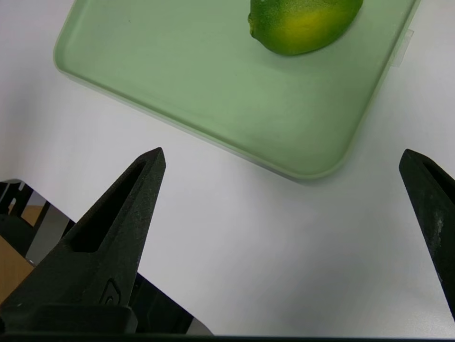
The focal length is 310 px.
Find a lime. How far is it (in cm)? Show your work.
Pixel: (304, 23)
Edges: (250, 28), (347, 28)
Apparent size = 347 - 250 = 97 px
Real size ≈ 7.2 cm
Depth = focal length · real size / apparent size = 310 · 7.2 / 97 = 23.0 cm
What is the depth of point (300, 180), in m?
0.248
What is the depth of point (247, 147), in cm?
26.9
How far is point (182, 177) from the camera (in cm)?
29.0
